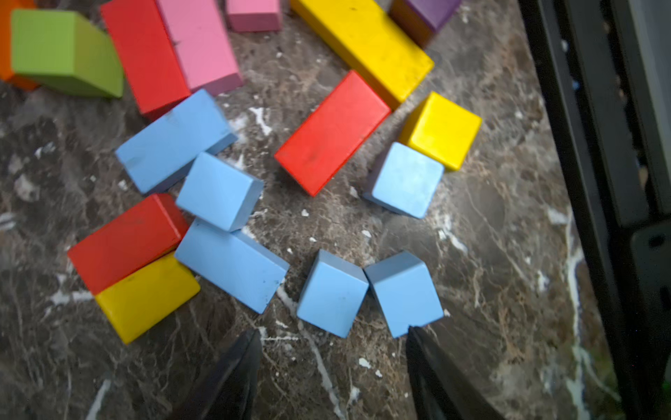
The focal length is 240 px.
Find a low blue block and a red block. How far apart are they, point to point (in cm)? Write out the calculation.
Low blue block: pixel (157, 155), depth ≈ 13.3 cm
Red block: pixel (325, 142), depth ≈ 12.1 cm
Difference across the image ≈ 9.5 cm
Depth difference = 13.3 - 12.1 = 1.2 cm
Total distance = sqrt(difference across the image^2 + depth difference^2) = sqrt(9.5^2 + 1.2^2) = 9.6 cm
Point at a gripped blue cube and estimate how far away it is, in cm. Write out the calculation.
Location: (399, 277)
Edge pixels: (379, 303), (432, 280)
Size in the image = sqrt((432 - 379)^2 + (303 - 280)^2) = 58 px
True size ≈ 3.0 cm
Depth = focal length * true size / size in the image = 240 * 3.0 / 58 = 12.4 cm
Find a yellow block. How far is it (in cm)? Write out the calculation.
Location: (136, 302)
Edge pixels: (134, 273), (164, 317)
Size in the image = sqrt((164 - 134)^2 + (317 - 273)^2) = 53 px
True size ≈ 2.9 cm
Depth = focal length * true size / size in the image = 240 * 2.9 / 53 = 13.1 cm
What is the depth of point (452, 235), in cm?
15.4
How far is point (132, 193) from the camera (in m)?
0.148
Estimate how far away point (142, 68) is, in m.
0.131
